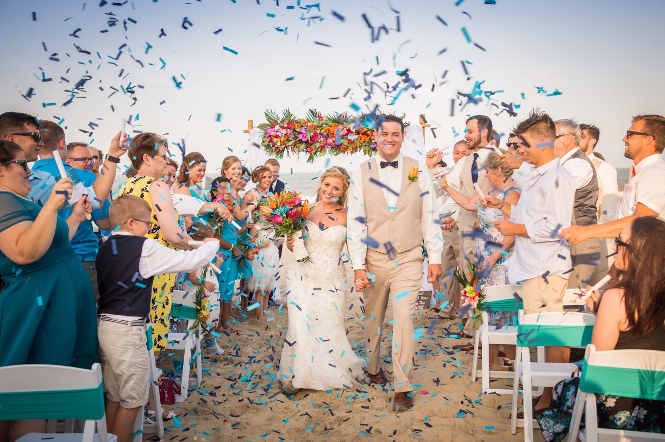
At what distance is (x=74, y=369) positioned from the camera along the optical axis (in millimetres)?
2363

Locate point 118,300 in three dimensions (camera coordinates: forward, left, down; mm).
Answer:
(3424, 1554, 580)

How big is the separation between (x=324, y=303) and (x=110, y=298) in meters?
2.29

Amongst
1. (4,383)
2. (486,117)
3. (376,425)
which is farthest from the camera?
(486,117)

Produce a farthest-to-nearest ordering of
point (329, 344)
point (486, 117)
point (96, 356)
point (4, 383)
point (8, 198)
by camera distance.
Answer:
point (486, 117) → point (329, 344) → point (96, 356) → point (8, 198) → point (4, 383)

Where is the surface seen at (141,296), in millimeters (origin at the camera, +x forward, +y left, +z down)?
(3482, 1412, 554)

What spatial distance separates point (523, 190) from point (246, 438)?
3383mm

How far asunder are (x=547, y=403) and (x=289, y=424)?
229 centimetres

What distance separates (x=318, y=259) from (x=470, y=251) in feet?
8.58

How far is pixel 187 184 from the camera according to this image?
6891mm

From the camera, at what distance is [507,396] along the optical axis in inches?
190

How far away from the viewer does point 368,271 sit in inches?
201

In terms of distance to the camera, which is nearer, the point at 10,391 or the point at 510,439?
the point at 10,391

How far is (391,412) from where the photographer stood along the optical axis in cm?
450

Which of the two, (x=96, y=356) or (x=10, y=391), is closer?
(x=10, y=391)

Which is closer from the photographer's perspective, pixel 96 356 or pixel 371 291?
pixel 96 356

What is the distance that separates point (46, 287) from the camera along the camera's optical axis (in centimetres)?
302

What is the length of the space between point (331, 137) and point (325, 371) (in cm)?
680

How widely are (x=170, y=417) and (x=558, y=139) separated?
478 centimetres

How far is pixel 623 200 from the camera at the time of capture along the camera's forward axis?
4539 millimetres

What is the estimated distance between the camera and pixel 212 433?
4102mm

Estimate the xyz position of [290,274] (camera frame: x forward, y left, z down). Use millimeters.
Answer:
(5289, 467, 598)

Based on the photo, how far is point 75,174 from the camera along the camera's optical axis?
4.57m
